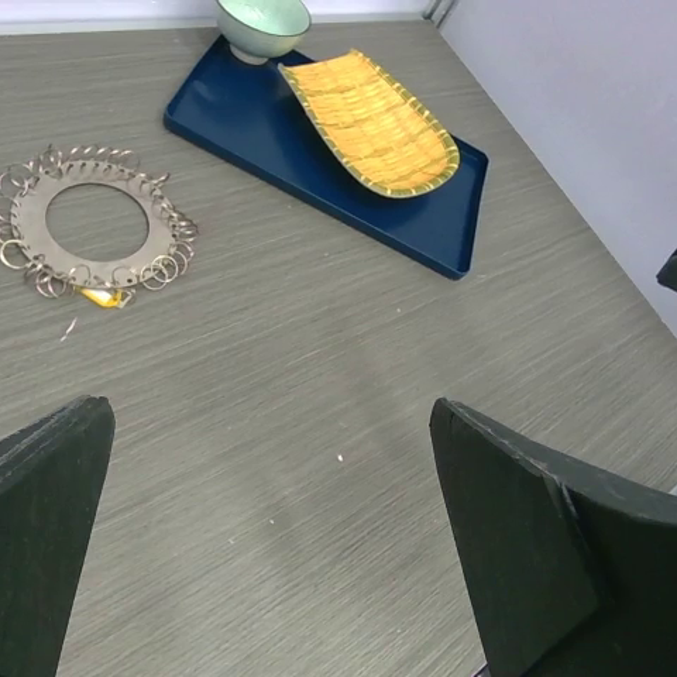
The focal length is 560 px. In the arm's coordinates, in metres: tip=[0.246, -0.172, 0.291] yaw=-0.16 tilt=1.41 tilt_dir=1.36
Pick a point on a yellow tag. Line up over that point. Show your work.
Yellow tag: at (107, 299)
Going straight down, the gripper lands at: (144, 560)
Gap right in the image ~ -0.053 m
Gap up in the image ~ 0.194 m
Image right, in the arm's axes = (cos(yaw), sin(yaw)) = (cos(-0.16), sin(-0.16)) = (0.987, -0.159)
Image up, in the arm's axes = (-sin(yaw), cos(yaw)) = (0.159, 0.987)
Move = gap right * image right + gap up * image up = -0.053 * (0.987, -0.159) + 0.194 * (0.159, 0.987) = (-0.021, 0.200) m
New position = tip + move = (0.246, -0.172) + (-0.021, 0.200) = (0.225, 0.028) m
Distance to move = sqrt((-0.021)**2 + 0.200**2) = 0.201 m
Lined up to begin with (within 0.02 m)? 0.201 >= 0.02, so no
